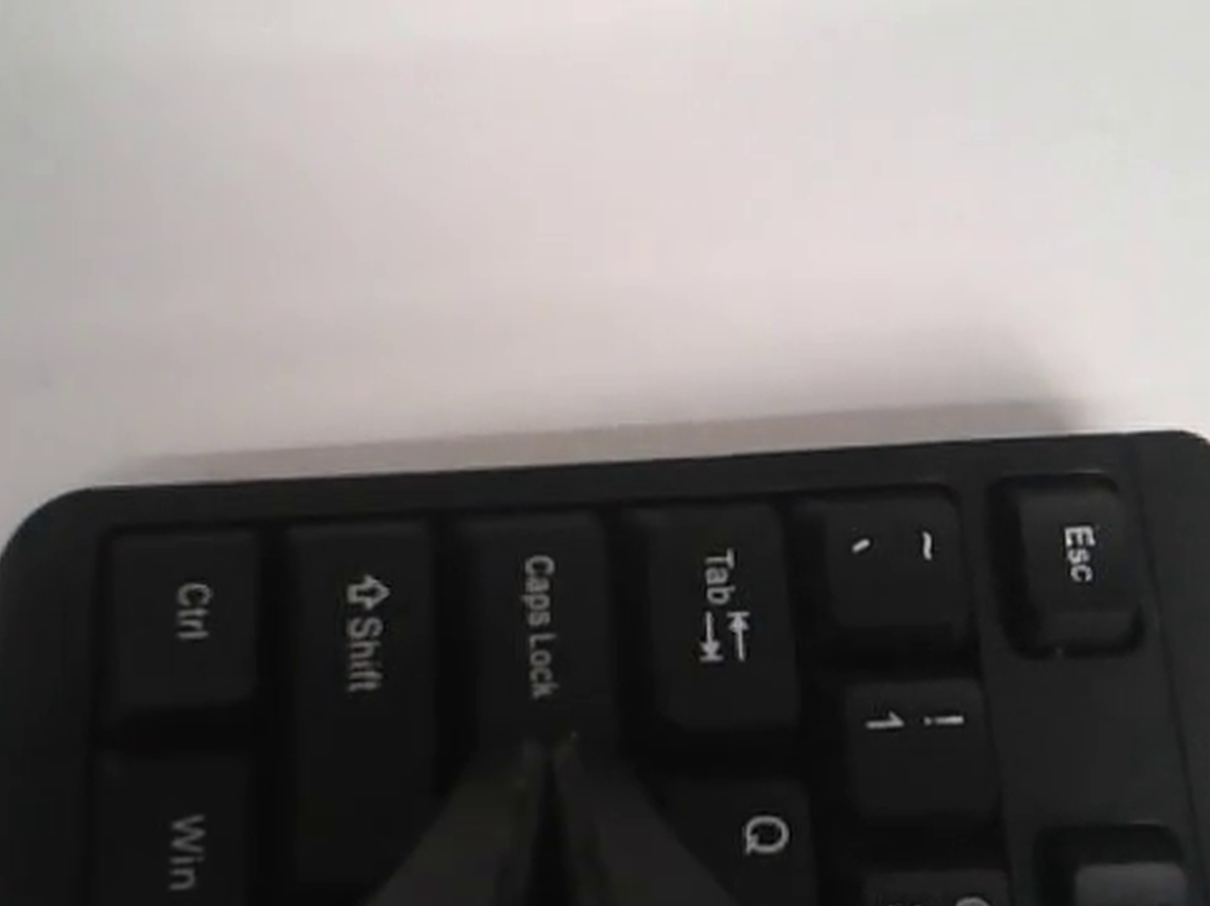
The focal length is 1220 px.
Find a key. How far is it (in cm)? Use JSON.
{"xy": [180, 591], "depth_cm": 13.1}
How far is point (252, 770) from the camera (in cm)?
12.6
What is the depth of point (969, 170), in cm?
16.0
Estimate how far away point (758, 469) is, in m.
0.13
